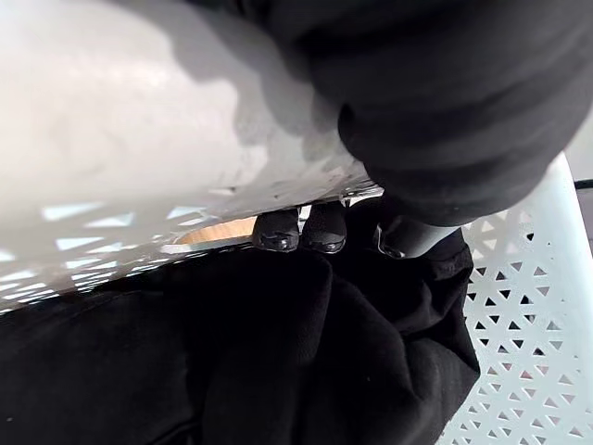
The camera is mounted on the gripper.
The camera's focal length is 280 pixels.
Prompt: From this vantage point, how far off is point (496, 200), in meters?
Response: ~0.061 m

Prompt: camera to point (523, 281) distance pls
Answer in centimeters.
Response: ~14.2 cm

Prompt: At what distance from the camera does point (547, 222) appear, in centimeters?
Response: ~11.6 cm

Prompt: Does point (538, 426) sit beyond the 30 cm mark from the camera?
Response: No

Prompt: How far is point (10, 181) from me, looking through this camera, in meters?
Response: ~0.037 m

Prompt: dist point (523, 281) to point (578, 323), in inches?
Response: ~1.2 in

